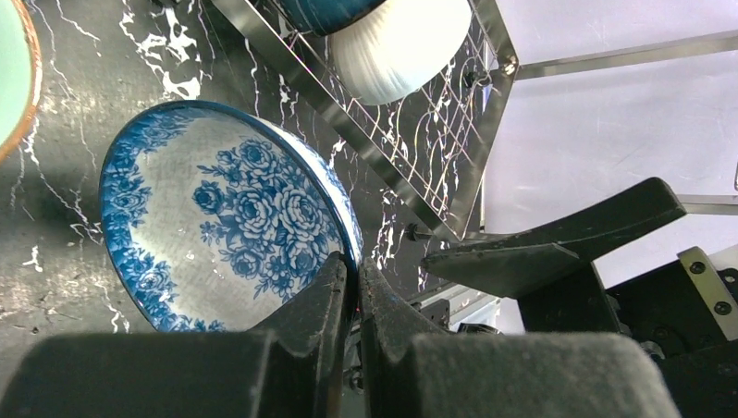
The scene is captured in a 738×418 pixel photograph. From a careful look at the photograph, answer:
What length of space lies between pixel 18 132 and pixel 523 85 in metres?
0.69

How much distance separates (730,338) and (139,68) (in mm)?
356

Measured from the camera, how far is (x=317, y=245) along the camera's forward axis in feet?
0.56

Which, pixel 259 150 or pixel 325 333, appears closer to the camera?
pixel 325 333

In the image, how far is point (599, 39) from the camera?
2.007ft

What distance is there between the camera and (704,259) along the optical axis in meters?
0.18

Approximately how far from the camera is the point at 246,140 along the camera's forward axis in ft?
0.52

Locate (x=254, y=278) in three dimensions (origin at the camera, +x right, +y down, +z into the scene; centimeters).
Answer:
(-5.4, 3.3, 18.6)

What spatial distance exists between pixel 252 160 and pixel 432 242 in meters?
0.44

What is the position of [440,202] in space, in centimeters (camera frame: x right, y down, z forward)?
(10.3, -0.8, 58.4)

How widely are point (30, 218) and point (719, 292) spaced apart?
1.174 feet

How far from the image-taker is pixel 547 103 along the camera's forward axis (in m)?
0.67

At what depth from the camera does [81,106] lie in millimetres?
246

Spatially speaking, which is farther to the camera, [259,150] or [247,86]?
[247,86]

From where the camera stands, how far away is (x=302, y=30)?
0.937 feet

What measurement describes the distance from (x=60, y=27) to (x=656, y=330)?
367 millimetres

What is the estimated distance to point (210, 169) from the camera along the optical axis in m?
0.17

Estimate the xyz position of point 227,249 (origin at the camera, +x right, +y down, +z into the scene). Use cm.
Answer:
(-6.7, 1.9, 18.7)

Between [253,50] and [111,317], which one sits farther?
[253,50]

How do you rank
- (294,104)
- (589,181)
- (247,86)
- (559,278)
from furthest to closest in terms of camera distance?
(589,181) → (294,104) → (247,86) → (559,278)

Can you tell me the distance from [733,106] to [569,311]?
510 millimetres

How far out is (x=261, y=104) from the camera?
345 mm

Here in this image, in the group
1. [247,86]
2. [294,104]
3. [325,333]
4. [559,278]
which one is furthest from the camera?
[294,104]
